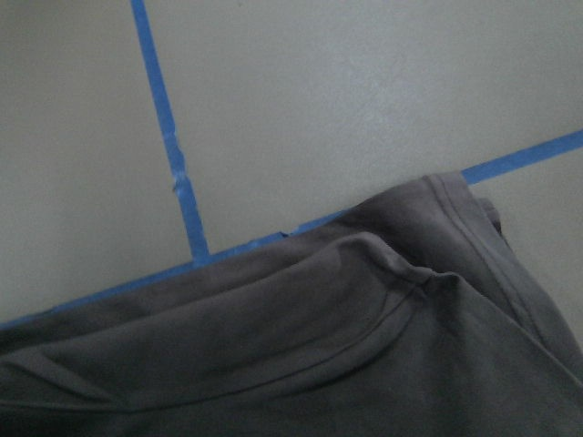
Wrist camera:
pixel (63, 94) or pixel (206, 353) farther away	Pixel (63, 94).
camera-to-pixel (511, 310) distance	20.8 cm.
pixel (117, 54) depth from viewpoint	30.5 cm.
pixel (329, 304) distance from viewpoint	21.9 cm.
